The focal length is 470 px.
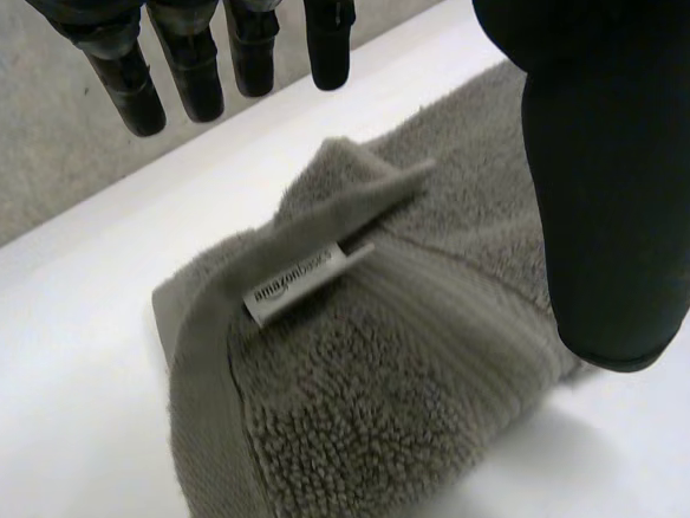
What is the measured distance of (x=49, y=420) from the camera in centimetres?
28.8

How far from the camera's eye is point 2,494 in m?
0.256

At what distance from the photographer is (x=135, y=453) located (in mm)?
254

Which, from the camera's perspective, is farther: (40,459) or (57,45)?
(57,45)

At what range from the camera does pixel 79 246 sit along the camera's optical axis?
45.4 centimetres

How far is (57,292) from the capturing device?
0.398 metres

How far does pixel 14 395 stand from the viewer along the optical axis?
31.2 centimetres

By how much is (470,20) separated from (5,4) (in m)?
0.523

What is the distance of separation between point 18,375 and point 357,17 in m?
0.590

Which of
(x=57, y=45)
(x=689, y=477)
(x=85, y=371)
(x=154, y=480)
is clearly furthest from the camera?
(x=57, y=45)

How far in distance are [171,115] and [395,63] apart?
0.915 feet

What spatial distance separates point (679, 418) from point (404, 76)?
451 millimetres

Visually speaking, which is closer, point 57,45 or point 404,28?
point 57,45

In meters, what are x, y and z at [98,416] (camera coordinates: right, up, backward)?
(-0.150, -0.096, -0.280)

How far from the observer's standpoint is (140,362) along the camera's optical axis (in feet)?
1.000

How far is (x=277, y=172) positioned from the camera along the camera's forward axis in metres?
0.443

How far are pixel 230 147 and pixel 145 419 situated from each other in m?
0.339

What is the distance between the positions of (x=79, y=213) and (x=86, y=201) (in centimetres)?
2.6

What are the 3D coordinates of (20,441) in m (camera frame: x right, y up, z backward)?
(-0.198, -0.112, -0.281)

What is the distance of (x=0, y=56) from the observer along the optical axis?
1.520ft

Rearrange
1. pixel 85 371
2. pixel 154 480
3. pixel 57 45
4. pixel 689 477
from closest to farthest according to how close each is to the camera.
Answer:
1. pixel 689 477
2. pixel 154 480
3. pixel 85 371
4. pixel 57 45

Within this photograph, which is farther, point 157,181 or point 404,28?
point 404,28

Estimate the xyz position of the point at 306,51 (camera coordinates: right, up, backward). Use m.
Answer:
(-0.052, 0.282, -0.630)
